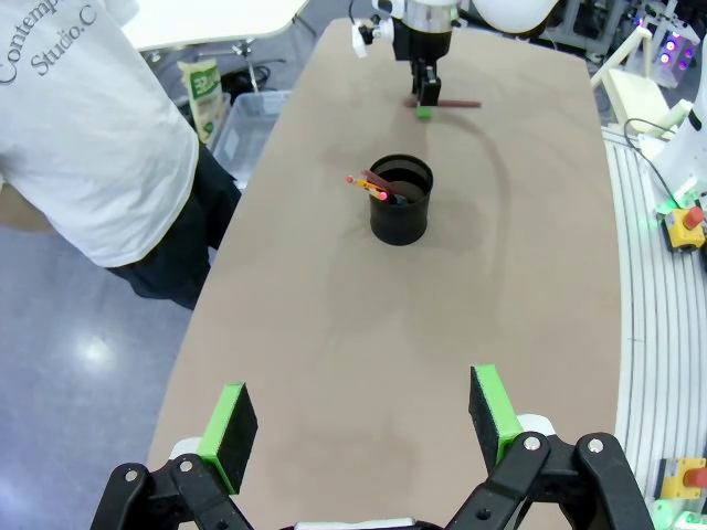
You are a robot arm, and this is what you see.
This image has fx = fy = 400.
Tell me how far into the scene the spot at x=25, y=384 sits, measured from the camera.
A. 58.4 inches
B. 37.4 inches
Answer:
A
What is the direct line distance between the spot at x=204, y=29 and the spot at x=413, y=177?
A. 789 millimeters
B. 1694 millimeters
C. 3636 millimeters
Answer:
A
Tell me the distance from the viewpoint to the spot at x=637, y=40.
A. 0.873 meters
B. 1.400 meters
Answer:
A
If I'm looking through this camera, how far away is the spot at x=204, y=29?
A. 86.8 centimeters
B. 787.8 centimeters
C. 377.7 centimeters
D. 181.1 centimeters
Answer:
A
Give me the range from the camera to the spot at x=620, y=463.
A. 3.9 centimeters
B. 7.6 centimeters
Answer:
B
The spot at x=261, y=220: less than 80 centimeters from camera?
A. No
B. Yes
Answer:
B
